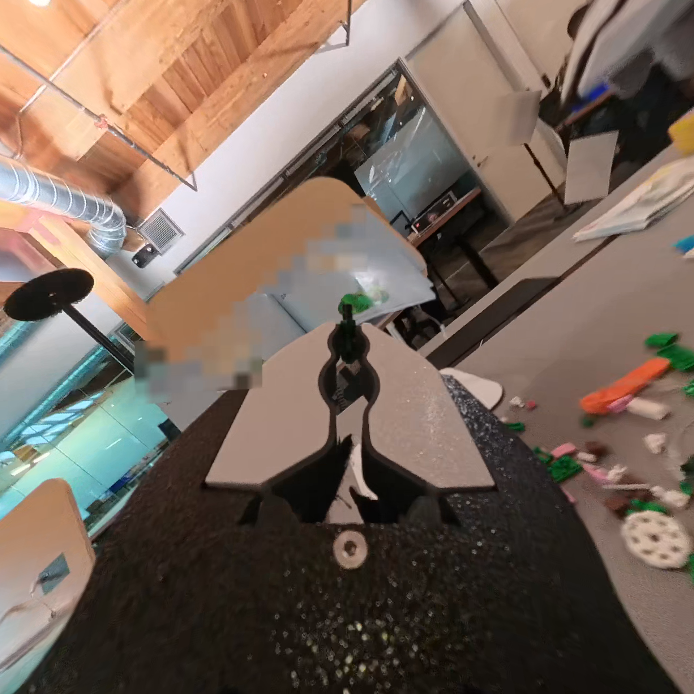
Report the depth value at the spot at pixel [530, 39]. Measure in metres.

3.42

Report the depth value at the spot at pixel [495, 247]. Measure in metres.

3.64

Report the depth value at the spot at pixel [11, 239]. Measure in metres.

2.25

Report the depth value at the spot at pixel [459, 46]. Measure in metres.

3.43

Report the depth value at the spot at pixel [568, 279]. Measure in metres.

0.46

